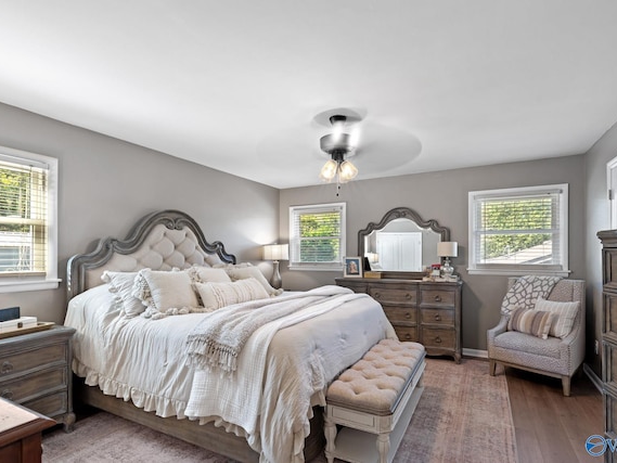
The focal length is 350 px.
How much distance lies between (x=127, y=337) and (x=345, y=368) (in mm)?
1600

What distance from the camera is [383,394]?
2.06m

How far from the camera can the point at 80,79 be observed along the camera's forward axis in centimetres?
235

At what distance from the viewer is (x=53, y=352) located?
2576 mm

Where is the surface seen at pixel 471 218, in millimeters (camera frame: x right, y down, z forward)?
(2128, -169, 4543)

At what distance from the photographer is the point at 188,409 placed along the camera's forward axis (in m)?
2.18

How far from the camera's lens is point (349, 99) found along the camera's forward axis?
101 inches

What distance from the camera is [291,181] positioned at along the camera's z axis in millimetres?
5465

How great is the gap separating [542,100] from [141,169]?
3725 mm

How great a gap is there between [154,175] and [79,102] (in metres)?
1.27

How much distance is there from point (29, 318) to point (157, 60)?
6.77 ft

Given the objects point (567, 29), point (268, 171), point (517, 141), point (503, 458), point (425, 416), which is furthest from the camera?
point (268, 171)

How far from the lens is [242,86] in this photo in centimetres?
241

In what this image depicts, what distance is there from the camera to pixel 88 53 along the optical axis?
6.69 feet

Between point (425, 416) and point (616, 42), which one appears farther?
point (425, 416)

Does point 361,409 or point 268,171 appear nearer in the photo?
point 361,409

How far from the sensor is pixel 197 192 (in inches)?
176

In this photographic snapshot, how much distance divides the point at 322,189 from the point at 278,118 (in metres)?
2.74

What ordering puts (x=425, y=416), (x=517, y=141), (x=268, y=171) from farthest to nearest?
(x=268, y=171)
(x=517, y=141)
(x=425, y=416)

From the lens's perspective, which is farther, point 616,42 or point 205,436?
point 205,436

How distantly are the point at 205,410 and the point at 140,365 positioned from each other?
26.7 inches

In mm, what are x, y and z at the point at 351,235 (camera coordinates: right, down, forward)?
(672, 68, 5392)

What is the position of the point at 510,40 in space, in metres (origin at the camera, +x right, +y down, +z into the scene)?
(1.07, -1.01, 1.84)
